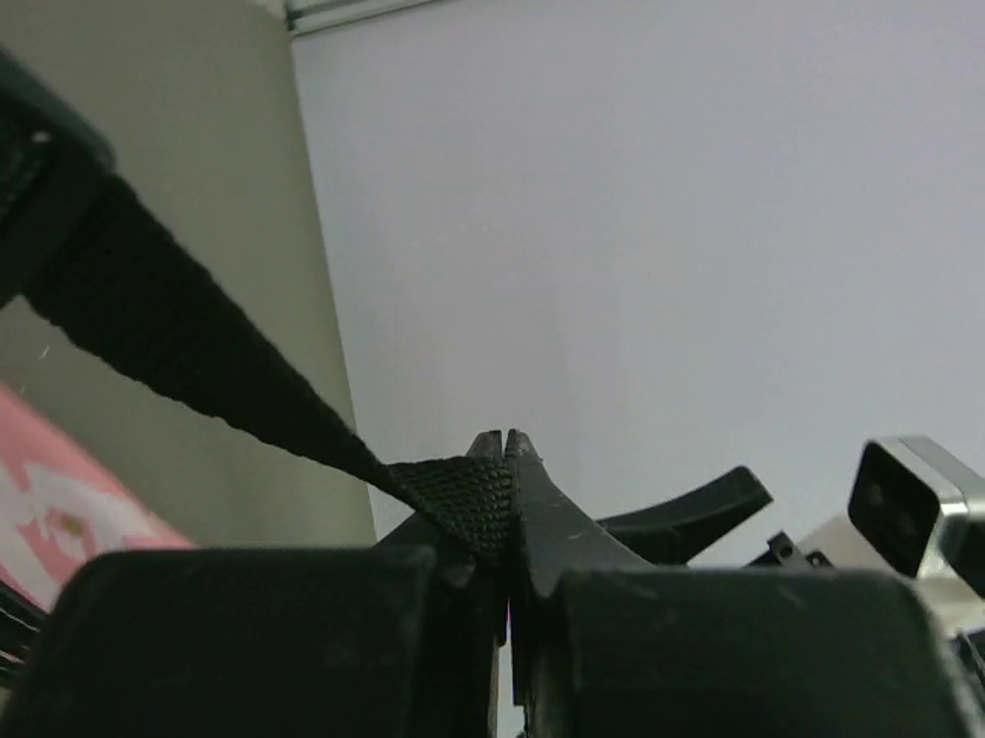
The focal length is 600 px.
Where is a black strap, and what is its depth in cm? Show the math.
Position in the image: (120, 288)
Edge pixels: (69, 240), (495, 558)
Size in the image = √((495 − 69)² + (558 − 240)²) = 532 px
True size ≈ 6.4 cm
Distance = focal length × true size ÷ size in the image = 600 × 6.4 ÷ 532 = 7.2 cm
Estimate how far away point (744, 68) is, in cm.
55.8
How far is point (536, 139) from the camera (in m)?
0.617
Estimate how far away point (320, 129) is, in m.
0.666
